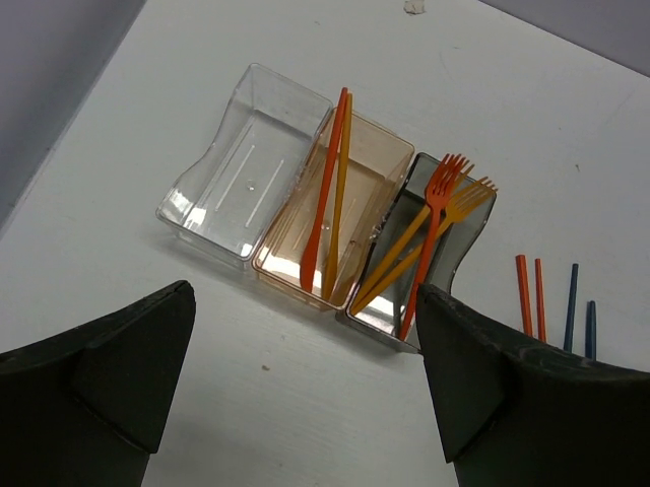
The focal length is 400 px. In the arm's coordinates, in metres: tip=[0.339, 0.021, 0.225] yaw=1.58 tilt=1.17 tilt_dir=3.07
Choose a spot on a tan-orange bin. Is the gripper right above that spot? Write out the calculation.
Tan-orange bin: pixel (355, 183)
Going straight down, the gripper lands at: (264, 332)
Offset right in the image: about 0.083 m
Offset up in the image: about 0.148 m
Image right, in the arm's axes = (cos(yaw), sin(yaw)) = (cos(1.58), sin(1.58)) = (-0.009, 1.000)
Image up, in the arm's axes = (-sin(yaw), cos(yaw)) = (-1.000, -0.009)
Move = offset right * image right + offset up * image up = 0.083 * (-0.009, 1.000) + 0.148 * (-1.000, -0.009) = (-0.149, 0.082) m
Goal = tip + move = (0.339, 0.021) + (-0.149, 0.082) = (0.190, 0.103) m
Length of the move = sqrt((-0.149)^2 + 0.082^2) = 0.170 m
Lined up (within 0.02 m)? 0.170 >= 0.02, so no
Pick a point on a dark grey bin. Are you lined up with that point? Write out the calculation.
Dark grey bin: pixel (469, 238)
Going straight down, the gripper lands at: (264, 332)
Offset right in the image: about 0.172 m
Offset up in the image: about 0.080 m
Image right, in the arm's axes = (cos(yaw), sin(yaw)) = (cos(1.58), sin(1.58)) = (-0.009, 1.000)
Image up, in the arm's axes = (-sin(yaw), cos(yaw)) = (-1.000, -0.009)
Move = offset right * image right + offset up * image up = 0.172 * (-0.009, 1.000) + 0.080 * (-1.000, -0.009) = (-0.082, 0.171) m
Goal = tip + move = (0.339, 0.021) + (-0.082, 0.171) = (0.257, 0.192) m
Length of the move = sqrt((-0.082)^2 + 0.171^2) = 0.190 m
Lined up (within 0.02 m)? 0.190 >= 0.02, so no
